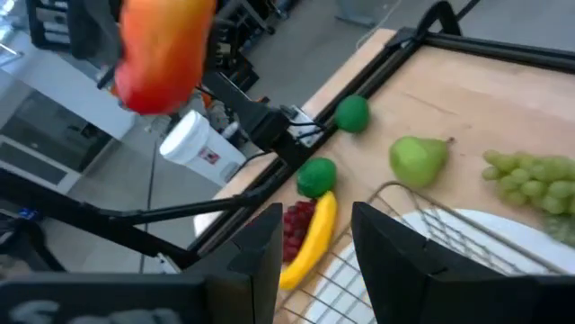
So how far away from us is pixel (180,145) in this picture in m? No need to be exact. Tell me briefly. From where the picture was taken, pixel (180,145) is about 2.2 m away.
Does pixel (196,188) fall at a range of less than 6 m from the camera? yes
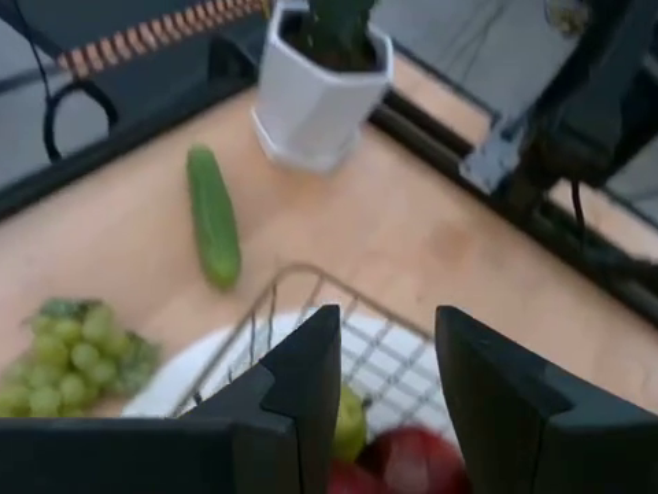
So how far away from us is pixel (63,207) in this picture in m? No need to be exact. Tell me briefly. From where the picture was taken, pixel (63,207) is about 0.4 m away.
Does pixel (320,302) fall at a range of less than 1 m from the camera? yes
